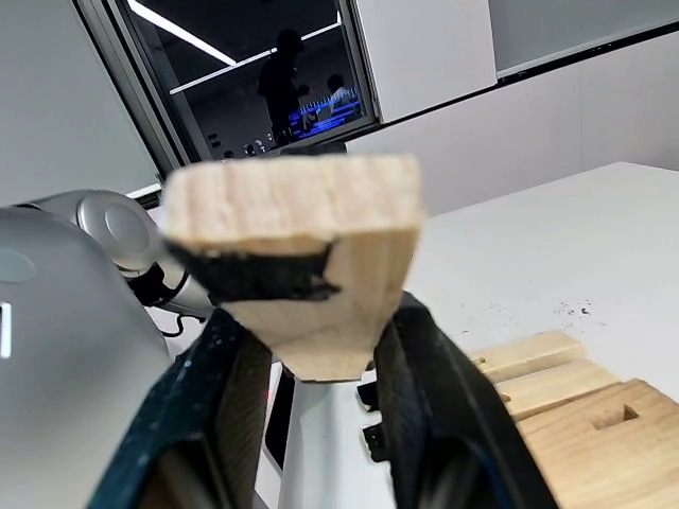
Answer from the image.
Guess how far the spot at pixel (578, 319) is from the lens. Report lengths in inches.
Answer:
Somewhere near 15.2 inches.
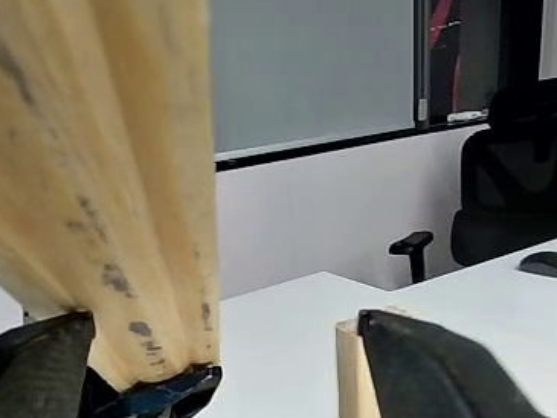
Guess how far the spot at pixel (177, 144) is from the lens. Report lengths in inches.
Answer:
Somewhere near 3.1 inches.
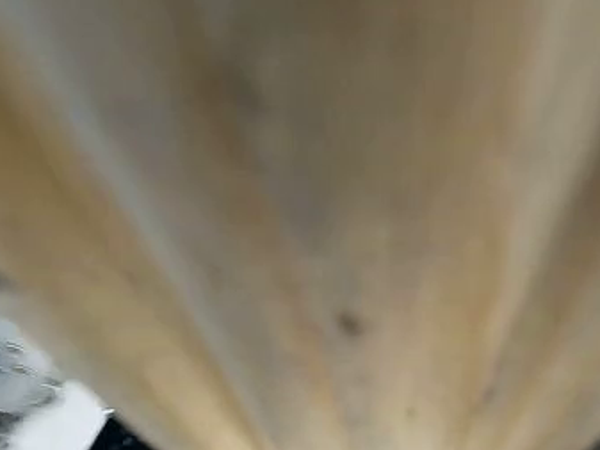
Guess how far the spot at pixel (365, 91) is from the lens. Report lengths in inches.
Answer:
Somewhere near 2.0 inches.
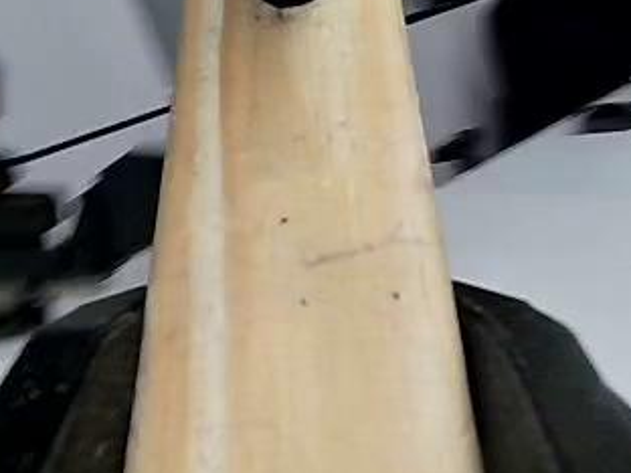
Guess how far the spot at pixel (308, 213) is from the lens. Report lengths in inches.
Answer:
Somewhere near 3.2 inches.
